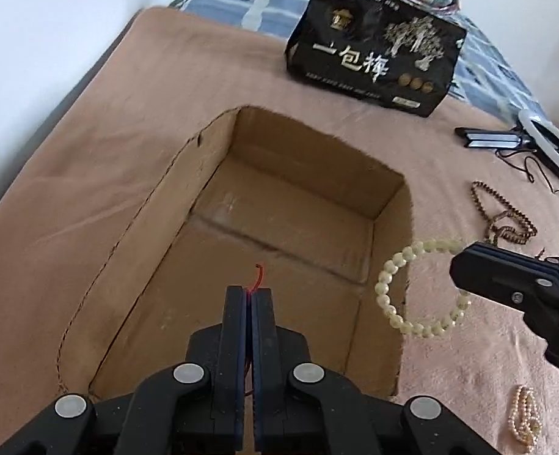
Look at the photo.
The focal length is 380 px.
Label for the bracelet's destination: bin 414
**Not the pixel distance, the real one: how far is the spot located at (555, 153) from the spot at pixel (504, 221)? (in centimetres) Answer in a sentence.**
Measured point to point, the spot located at (555, 153) and the spot at pixel (504, 221) are 30.4 cm apart.

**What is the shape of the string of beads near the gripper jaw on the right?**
The string of beads forms a rounded loop.

**Camera distance of the spot located at (373, 52)? (in centimetres) Answer in a sentence.**
The spot located at (373, 52) lies at roughly 45.2 cm from the camera.

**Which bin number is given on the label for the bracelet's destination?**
The label gives bin 414 as the bracelet's destination.

**Find the depth of the open cardboard box located at (219, 158). (in centimetres) Answer in a sentence.**
By my estimate, the open cardboard box located at (219, 158) is 33.0 cm from the camera.

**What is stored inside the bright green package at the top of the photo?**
The package at the top of the photo is mainly black rather than bright green, and its contents cannot be seen.

**How far is the spot at pixel (289, 140) from me, looking through this camera? (in centimetres) Answer in a sentence.**
The image puts the spot at pixel (289, 140) at a depth of 32.2 cm.

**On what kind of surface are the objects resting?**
The objects are resting on a surface covered with a plain, pinkish-brown cloth.

